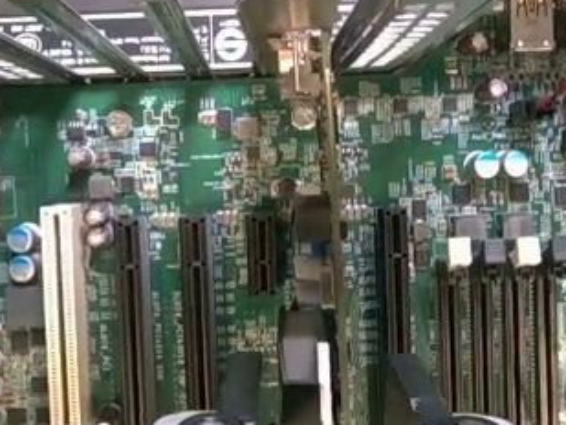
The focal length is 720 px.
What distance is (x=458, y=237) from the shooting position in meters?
0.215

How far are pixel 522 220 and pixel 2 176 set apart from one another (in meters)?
0.166

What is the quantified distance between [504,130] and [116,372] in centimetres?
14.6

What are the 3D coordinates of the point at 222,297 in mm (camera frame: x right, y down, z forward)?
(-19, 27, 231)

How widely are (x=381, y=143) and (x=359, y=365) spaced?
7.1 cm

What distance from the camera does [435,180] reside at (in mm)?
231

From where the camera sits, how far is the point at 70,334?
0.218m

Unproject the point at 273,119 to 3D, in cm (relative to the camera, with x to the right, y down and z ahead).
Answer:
(-0.3, -3.0, 22.9)

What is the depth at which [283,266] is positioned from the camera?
0.230 m

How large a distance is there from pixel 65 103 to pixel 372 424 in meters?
0.141

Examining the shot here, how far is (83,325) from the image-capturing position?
0.741 feet

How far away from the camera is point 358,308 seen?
0.232 meters

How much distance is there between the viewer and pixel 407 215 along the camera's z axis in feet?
0.744

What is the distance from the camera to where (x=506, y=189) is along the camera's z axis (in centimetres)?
23.2

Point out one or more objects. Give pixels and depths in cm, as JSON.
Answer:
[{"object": "green motherboard", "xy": [544, 196], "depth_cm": 23.3}]
